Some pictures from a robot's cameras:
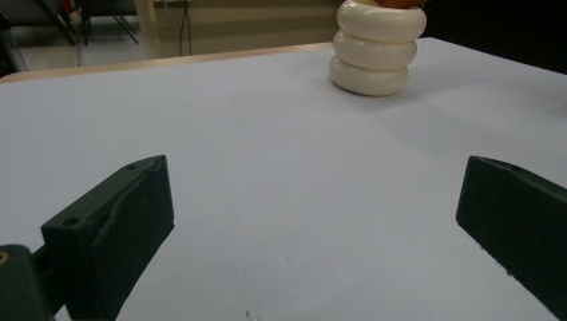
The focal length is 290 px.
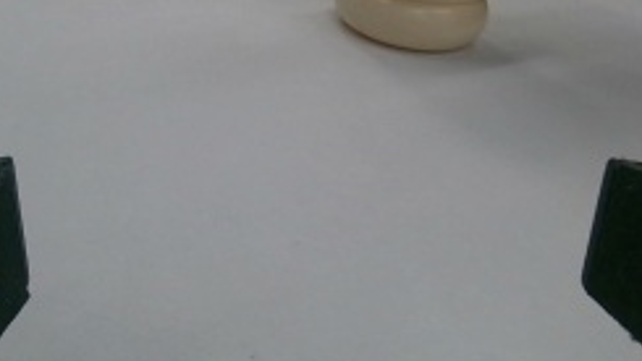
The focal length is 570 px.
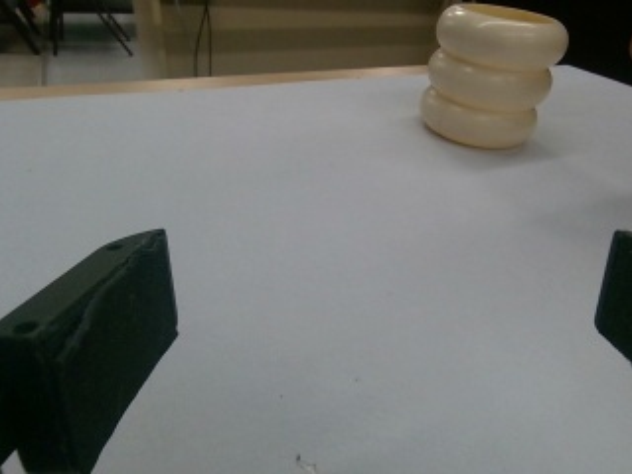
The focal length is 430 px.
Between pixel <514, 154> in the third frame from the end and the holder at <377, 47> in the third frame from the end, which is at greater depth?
the holder at <377, 47> in the third frame from the end
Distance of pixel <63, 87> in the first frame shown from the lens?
33.4 cm
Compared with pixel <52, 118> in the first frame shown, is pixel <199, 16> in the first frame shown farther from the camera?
yes
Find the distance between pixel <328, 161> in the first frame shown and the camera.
25.1 cm
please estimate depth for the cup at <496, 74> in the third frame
32.5 cm
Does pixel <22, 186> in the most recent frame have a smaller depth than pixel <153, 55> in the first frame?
yes
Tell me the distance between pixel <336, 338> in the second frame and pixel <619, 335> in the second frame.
9.9 cm
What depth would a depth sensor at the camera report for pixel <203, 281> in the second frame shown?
19.2 cm
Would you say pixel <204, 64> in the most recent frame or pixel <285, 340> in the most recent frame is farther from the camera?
pixel <204, 64> in the most recent frame
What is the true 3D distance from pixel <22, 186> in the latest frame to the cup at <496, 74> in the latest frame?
33.6 cm
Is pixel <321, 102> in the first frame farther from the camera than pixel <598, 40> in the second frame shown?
no
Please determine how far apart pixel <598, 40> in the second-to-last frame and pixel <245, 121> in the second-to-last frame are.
31.6 cm
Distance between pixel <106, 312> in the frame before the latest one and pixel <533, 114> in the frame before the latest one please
26.2 cm
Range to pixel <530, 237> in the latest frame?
25.9 cm
